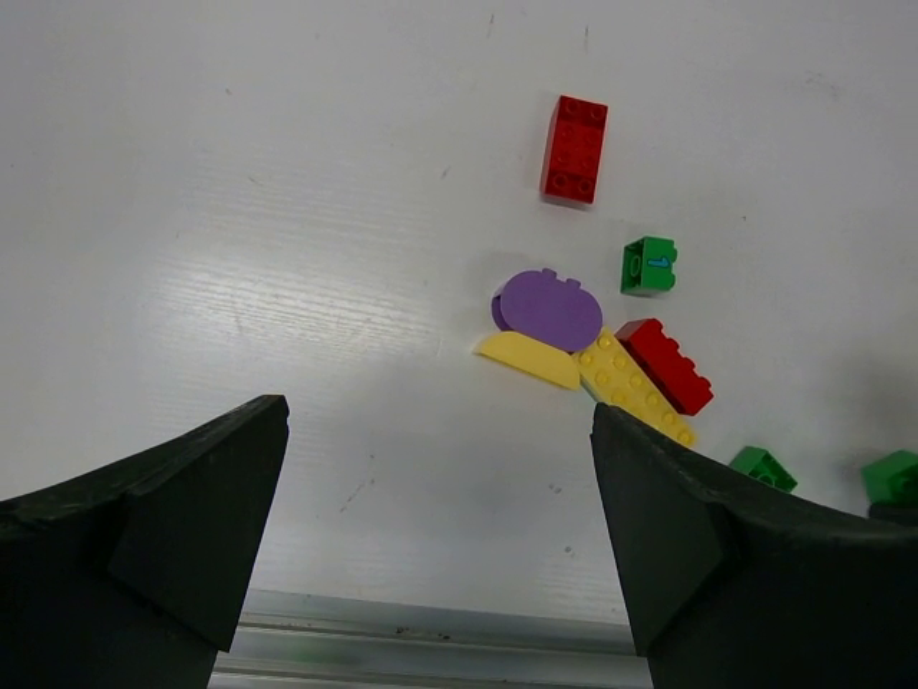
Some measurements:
If you stuck a marker halfway between the yellow lego located at (508,348) and the small green brick located at (649,261), which side of the marker would the yellow lego located at (508,348) be on, left or right?
Left
A pointer held at the yellow lego located at (508,348) should indicate the small green brick located at (649,261). Which way in the image does it aim horizontally, right or left?
Right
